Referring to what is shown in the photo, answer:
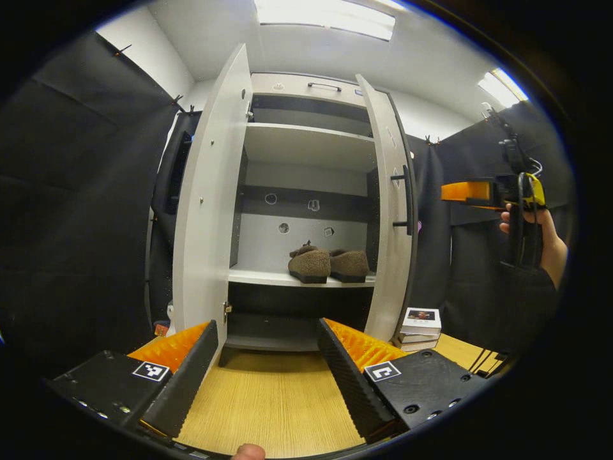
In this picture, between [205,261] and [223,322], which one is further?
[223,322]

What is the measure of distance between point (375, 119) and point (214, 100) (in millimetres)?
319

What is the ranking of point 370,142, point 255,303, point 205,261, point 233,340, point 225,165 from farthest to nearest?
point 255,303 → point 370,142 → point 233,340 → point 225,165 → point 205,261

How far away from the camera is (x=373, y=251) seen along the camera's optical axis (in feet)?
2.357

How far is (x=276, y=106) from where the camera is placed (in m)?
0.580

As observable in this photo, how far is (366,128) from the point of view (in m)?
0.679

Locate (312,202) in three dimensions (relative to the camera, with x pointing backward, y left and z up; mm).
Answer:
(-758, -25, 117)

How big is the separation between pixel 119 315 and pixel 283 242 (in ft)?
2.879

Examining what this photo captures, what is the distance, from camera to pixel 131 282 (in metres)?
0.681

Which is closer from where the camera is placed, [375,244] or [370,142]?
[370,142]

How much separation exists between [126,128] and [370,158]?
41.81 inches

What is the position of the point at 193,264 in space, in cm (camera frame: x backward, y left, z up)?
(-21.1, 13.2, -4.6)

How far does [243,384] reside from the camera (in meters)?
0.349

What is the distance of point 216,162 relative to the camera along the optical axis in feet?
0.913

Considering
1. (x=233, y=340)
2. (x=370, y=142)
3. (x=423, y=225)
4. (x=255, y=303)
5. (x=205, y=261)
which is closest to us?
(x=205, y=261)

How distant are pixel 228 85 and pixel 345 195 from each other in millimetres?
605

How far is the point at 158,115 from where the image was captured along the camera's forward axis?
0.758 meters

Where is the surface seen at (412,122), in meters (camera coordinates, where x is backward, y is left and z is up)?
(-1.214, -0.862, 0.913)

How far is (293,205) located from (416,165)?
0.899 metres

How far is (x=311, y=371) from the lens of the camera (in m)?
0.448

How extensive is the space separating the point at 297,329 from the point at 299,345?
3.96 inches

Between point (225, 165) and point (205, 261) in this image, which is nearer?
point (205, 261)

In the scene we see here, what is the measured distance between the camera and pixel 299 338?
1.535ft
